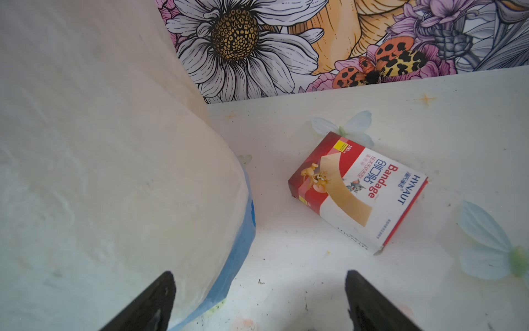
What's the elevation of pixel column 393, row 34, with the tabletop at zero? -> about 73 mm
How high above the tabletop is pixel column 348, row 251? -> about 0 mm
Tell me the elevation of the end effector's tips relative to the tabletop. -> about 174 mm
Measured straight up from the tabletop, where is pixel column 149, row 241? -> about 195 mm
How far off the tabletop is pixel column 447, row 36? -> about 54 mm
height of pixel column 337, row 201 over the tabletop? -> about 43 mm
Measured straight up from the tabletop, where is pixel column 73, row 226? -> about 226 mm
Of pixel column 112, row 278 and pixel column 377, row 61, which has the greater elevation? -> pixel column 112, row 278
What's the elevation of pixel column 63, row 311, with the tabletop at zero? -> about 195 mm
